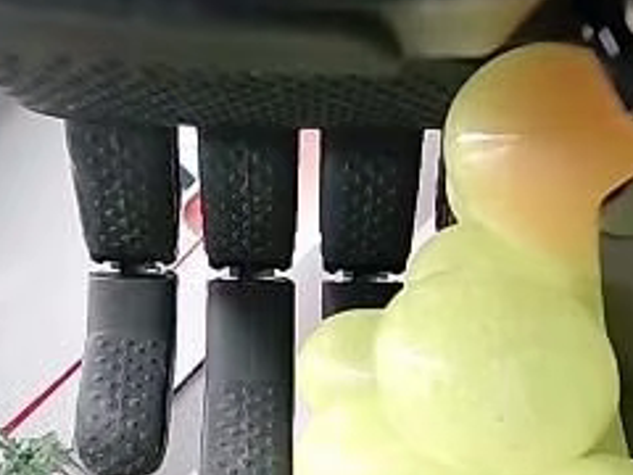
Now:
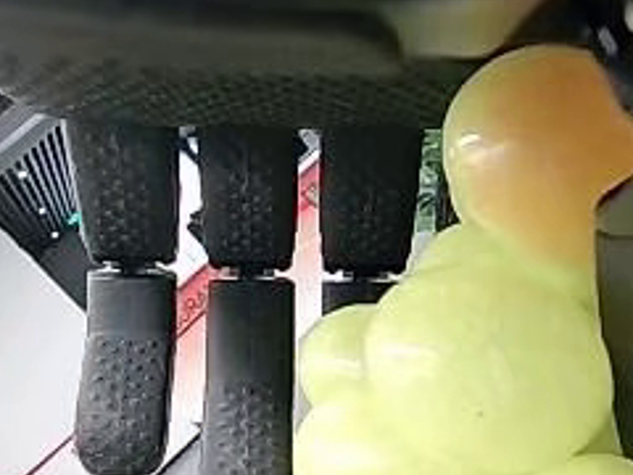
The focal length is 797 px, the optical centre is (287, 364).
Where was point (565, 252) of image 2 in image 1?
moved
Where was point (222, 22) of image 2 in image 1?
on the gripper
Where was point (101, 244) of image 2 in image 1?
on the gripper
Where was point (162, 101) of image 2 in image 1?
on the gripper
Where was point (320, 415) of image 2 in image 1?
on the gripper
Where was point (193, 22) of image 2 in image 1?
on the gripper
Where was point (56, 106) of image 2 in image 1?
on the gripper
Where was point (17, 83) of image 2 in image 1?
on the gripper
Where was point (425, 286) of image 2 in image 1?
on the gripper
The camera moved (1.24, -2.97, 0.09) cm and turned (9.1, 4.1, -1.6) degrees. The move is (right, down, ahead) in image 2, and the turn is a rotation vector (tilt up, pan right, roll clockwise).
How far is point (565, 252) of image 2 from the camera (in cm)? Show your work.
Match in image 1: it moved, so can't triangulate
Depth ≈ 8.1 cm
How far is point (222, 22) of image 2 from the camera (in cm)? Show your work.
Match in image 1: it moves with the camera, so can't triangulate
Depth ≈ 6.1 cm
